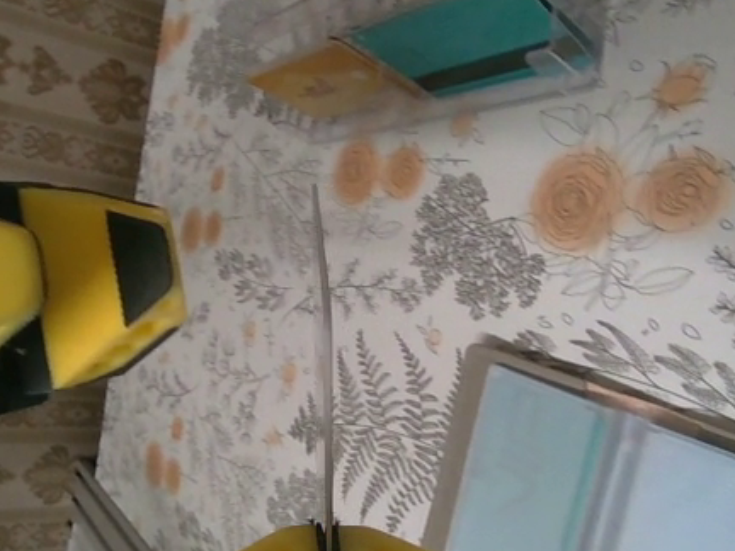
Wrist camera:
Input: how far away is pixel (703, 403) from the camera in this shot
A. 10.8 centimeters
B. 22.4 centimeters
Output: B. 22.4 centimeters
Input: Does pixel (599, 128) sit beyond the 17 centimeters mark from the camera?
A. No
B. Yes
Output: B. Yes
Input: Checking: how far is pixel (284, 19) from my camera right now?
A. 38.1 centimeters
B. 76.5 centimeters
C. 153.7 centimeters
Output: A. 38.1 centimeters
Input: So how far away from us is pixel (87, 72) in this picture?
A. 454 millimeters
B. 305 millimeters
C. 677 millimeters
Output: C. 677 millimeters
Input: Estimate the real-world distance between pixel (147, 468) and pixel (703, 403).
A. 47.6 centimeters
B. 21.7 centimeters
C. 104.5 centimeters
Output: A. 47.6 centimeters
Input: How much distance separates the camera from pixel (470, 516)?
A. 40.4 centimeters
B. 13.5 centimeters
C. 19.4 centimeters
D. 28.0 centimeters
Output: D. 28.0 centimeters
